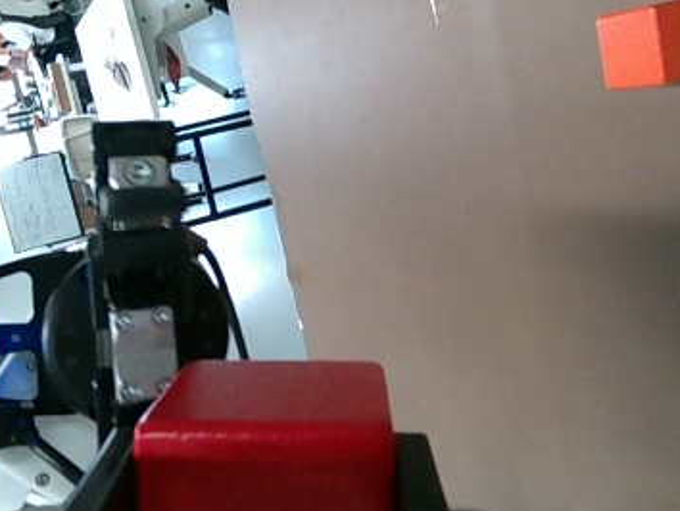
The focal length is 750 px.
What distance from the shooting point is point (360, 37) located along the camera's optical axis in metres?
0.921

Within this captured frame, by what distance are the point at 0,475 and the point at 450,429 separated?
80.4cm

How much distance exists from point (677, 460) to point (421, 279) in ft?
1.312

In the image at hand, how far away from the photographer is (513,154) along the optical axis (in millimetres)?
707

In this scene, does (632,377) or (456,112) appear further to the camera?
(456,112)

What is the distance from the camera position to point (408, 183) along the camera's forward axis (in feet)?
3.012

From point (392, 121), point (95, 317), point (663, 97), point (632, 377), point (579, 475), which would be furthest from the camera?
point (392, 121)

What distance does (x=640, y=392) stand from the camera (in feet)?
2.106

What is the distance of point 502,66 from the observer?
0.683 meters

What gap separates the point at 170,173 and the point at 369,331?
93.8 cm

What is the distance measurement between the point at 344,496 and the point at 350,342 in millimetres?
1124

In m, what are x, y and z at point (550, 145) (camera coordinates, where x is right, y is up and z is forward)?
(0.185, 0.098, 0.653)

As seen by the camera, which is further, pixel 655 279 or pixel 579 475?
pixel 579 475

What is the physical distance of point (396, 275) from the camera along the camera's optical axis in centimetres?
102.3

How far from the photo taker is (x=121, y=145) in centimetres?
24.7

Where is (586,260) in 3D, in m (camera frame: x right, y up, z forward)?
(0.215, -0.003, 0.655)

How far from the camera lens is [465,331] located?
89.0cm

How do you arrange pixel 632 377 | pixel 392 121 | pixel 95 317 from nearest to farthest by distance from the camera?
pixel 95 317 < pixel 632 377 < pixel 392 121

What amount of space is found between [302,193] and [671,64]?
0.861m

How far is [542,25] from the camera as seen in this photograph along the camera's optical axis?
61.8 cm

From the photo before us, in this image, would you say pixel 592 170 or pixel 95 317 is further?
pixel 592 170

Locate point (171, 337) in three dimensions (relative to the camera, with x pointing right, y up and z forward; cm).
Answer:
(-5.5, -2.6, 24.3)

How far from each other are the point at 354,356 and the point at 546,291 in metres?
0.588
